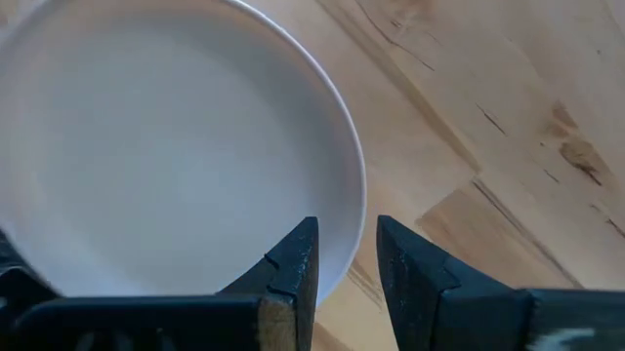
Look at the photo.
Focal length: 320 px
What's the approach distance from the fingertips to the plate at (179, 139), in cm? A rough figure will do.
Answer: The plate at (179, 139): 6 centimetres.
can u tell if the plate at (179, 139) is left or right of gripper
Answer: Going by the photo, left.
